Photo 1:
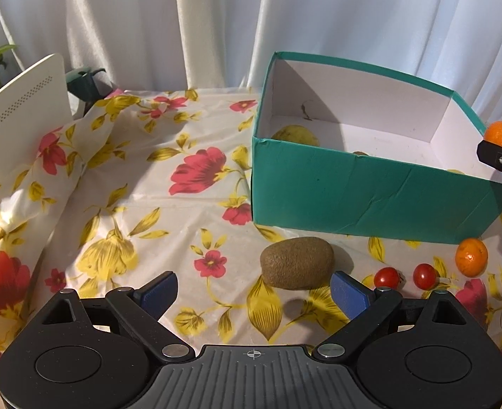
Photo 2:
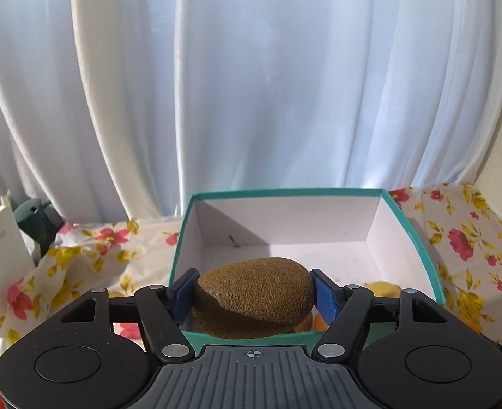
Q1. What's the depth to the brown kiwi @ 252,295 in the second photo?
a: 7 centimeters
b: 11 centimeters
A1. b: 11 centimeters

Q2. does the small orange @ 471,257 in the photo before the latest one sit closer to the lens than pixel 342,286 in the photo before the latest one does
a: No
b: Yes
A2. a: No

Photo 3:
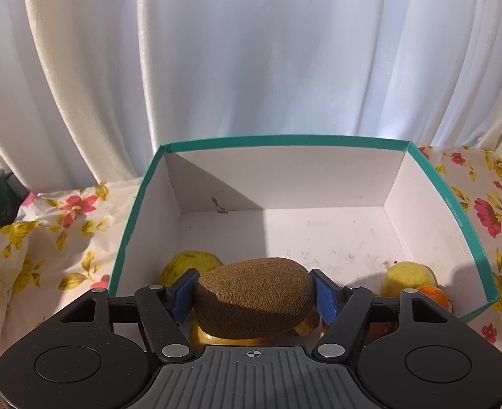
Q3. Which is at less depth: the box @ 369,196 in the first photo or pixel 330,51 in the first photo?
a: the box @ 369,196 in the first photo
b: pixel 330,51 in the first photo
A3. a: the box @ 369,196 in the first photo

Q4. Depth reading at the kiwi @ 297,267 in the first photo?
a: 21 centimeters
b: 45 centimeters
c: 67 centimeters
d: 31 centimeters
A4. a: 21 centimeters

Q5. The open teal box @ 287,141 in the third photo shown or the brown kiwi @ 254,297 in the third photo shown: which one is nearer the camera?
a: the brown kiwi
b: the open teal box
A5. a: the brown kiwi

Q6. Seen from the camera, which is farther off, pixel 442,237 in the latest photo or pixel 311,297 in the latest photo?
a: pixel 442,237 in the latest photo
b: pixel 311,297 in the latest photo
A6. a: pixel 442,237 in the latest photo

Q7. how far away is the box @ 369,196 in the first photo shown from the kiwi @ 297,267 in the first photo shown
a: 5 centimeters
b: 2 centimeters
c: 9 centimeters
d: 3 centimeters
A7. c: 9 centimeters

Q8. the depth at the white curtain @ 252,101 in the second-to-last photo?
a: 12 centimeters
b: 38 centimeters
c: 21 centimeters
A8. b: 38 centimeters

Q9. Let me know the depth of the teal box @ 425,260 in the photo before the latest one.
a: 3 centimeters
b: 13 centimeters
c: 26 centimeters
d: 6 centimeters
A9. c: 26 centimeters

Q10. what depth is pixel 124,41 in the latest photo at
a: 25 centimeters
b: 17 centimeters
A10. a: 25 centimeters

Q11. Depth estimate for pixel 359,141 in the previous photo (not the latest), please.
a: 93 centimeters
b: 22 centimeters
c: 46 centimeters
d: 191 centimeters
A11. c: 46 centimeters

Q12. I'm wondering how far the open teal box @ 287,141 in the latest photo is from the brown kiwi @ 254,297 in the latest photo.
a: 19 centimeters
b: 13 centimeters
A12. a: 19 centimeters

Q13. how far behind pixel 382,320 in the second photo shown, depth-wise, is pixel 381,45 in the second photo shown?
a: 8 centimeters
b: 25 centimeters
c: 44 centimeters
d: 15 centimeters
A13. b: 25 centimeters

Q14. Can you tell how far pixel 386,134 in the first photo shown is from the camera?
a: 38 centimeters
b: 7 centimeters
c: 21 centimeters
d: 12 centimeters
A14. a: 38 centimeters

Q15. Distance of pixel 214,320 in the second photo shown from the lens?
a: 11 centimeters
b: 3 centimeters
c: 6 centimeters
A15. a: 11 centimeters

